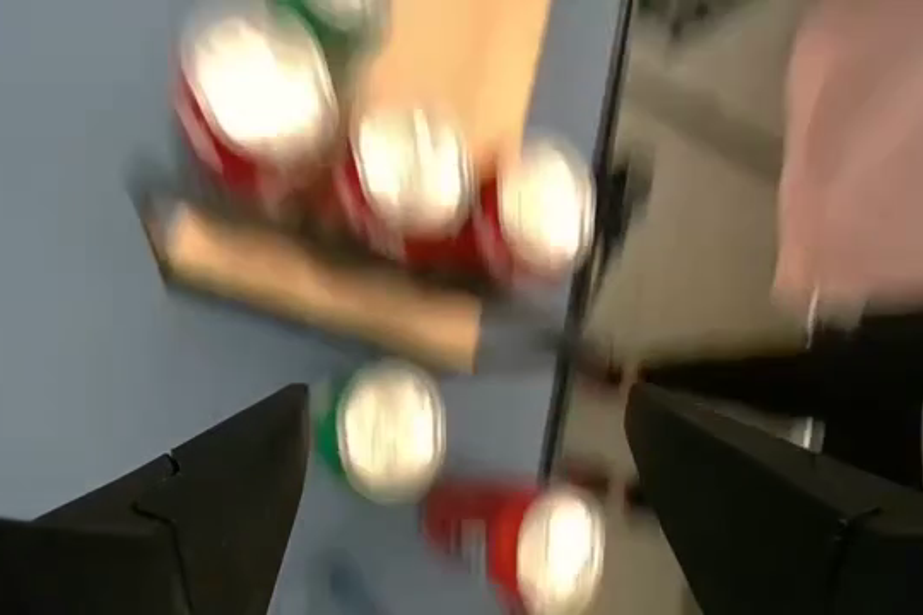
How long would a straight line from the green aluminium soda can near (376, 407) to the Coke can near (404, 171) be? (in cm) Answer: 11 centimetres
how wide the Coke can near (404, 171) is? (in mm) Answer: 56 millimetres
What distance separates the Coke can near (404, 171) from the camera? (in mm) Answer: 226 millimetres
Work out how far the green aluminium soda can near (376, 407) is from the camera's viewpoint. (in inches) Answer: 10 inches
